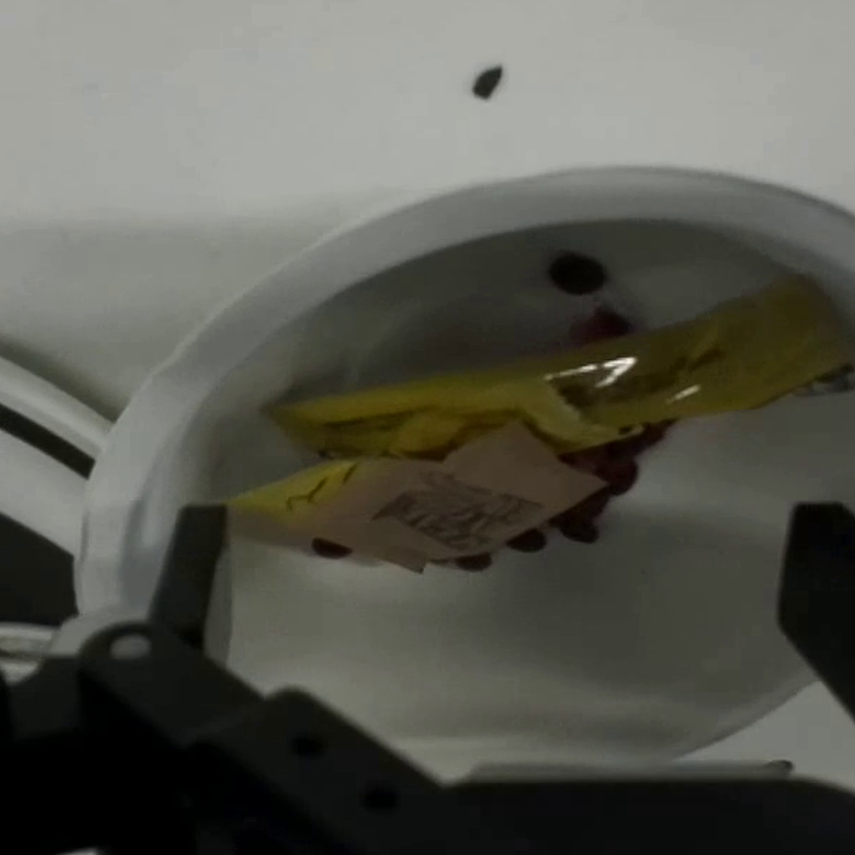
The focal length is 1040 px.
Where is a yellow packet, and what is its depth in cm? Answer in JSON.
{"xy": [715, 365], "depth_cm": 17.1}
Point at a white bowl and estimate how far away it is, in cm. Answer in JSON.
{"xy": [597, 655], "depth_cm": 23.7}
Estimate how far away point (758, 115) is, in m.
0.19
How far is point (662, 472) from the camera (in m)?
0.23
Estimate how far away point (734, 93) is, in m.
0.18
